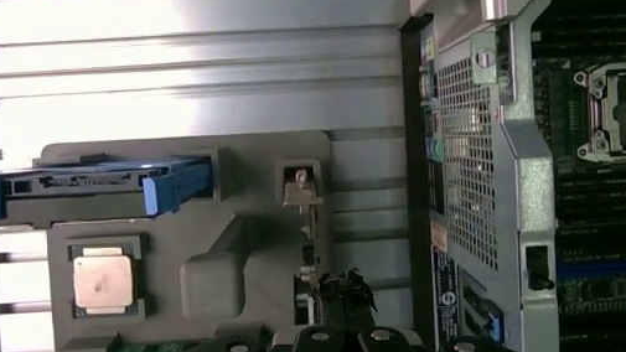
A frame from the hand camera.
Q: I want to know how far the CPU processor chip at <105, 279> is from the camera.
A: approx. 354 millimetres
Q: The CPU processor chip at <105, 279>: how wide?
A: approx. 47 millimetres
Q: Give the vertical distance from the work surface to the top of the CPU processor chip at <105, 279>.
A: approx. 24 millimetres
